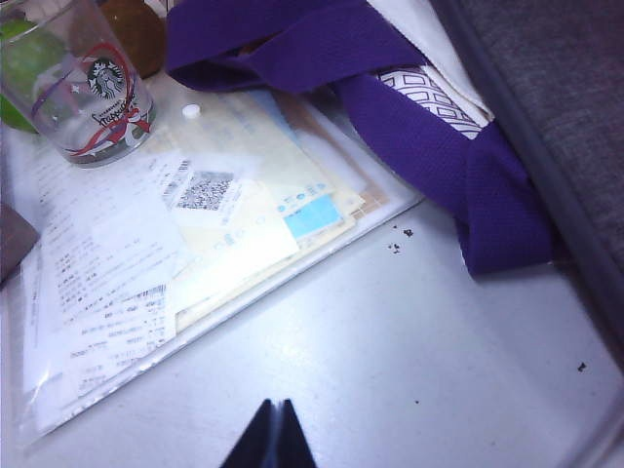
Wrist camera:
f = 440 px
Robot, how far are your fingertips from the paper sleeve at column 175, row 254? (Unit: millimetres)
161 millimetres, roughly.
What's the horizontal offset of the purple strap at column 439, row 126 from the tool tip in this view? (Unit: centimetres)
Around 6.2 centimetres right.
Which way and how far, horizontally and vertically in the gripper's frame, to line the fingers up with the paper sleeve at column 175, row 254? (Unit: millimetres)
Shift 70 millimetres left and 54 millimetres down.
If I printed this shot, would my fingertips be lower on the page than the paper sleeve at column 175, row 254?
Yes.
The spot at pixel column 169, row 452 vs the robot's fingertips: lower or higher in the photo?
In the photo, the spot at pixel column 169, row 452 appears lower than the robot's fingertips.
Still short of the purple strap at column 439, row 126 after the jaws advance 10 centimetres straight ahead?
yes
